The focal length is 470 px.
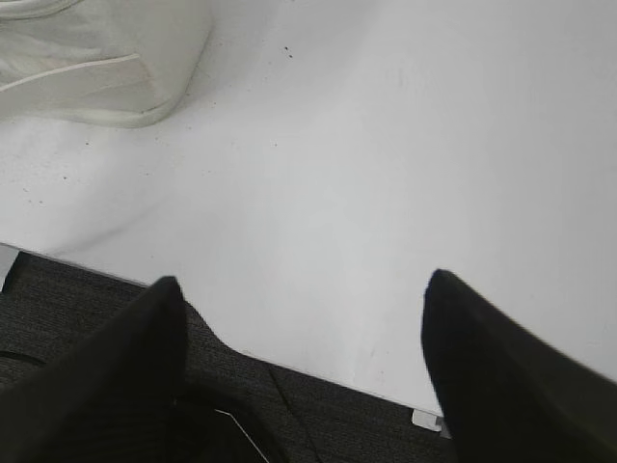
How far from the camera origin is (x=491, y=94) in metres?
0.380

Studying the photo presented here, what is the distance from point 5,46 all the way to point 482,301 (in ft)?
1.041

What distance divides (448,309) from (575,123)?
0.331 meters

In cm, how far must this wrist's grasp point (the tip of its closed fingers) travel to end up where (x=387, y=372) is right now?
20.5

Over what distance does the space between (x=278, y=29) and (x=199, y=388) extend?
83.1 cm

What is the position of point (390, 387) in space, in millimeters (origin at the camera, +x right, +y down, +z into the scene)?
(51, 110, 301)

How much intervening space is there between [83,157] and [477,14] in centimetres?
34.7

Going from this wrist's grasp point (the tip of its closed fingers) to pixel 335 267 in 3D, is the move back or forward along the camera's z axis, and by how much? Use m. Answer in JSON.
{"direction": "forward", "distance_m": 0.210}

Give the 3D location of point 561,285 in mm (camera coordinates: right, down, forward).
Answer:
(169, 48, 321)

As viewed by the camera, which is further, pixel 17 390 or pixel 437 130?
pixel 437 130

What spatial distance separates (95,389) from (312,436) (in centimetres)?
99.5

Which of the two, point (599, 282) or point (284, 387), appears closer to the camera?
point (599, 282)

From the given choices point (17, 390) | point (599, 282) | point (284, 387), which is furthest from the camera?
point (284, 387)

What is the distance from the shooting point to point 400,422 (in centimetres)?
97.6

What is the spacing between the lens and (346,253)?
33.4cm

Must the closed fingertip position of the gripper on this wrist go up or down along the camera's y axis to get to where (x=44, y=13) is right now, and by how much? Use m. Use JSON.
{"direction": "up", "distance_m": 0.133}

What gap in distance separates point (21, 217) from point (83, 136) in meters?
0.076

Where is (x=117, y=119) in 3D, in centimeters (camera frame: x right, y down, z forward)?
(-14.8, -7.3, 36.5)

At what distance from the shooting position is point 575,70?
386mm

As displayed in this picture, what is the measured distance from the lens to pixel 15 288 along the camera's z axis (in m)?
1.090

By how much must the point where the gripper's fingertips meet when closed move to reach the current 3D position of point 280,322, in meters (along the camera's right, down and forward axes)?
(-0.019, 0.048, 0.197)

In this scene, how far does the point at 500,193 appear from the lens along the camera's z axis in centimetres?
34.7

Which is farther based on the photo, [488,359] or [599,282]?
[599,282]

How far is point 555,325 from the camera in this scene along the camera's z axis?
0.311m

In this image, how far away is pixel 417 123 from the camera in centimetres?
37.2

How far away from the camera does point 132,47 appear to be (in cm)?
29.6

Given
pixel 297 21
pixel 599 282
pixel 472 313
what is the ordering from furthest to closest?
pixel 297 21 → pixel 599 282 → pixel 472 313
